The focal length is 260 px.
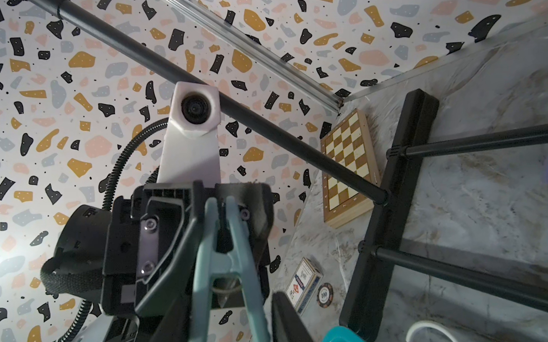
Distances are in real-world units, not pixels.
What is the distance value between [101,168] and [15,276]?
11.63 inches

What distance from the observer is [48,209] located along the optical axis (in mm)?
543

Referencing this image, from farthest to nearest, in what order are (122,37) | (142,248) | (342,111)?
(342,111) → (122,37) → (142,248)

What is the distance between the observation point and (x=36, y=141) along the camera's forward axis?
534mm

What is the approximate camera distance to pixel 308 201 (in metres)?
0.698

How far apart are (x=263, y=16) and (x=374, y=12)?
245 mm

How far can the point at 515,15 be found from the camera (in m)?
0.446

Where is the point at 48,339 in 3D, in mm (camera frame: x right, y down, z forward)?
(-530, 370, 540)

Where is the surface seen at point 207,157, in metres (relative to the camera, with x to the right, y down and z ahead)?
(-0.048, -0.009, 0.178)

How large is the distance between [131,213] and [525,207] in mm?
398

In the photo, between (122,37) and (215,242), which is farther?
(122,37)

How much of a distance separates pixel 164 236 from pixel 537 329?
1.131 ft

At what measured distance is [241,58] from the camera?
0.724 meters

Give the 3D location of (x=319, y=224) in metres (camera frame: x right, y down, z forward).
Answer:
(0.098, 0.112, 0.618)

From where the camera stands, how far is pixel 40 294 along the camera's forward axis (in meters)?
0.534

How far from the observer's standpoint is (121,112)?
608 millimetres

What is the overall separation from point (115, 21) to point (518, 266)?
84.3cm

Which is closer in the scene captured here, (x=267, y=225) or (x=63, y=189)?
(x=267, y=225)

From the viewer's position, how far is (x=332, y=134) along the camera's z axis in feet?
2.232

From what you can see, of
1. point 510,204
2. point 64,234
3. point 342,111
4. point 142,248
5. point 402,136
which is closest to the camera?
point 142,248

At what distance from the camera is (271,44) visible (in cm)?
70.0

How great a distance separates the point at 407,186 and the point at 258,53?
1.642 feet

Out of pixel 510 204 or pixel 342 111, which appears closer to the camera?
pixel 510 204
